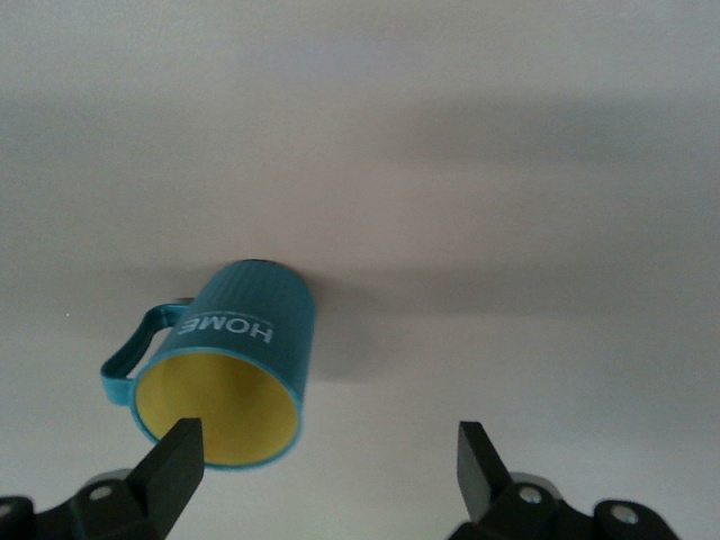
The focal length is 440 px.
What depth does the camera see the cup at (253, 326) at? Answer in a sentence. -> It's 21 cm away.
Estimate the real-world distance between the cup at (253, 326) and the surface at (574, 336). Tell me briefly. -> Straight line: 22 cm.
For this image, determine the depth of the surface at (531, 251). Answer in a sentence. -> I'd estimate 27 cm.
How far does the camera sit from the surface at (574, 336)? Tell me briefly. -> About 30 cm from the camera.
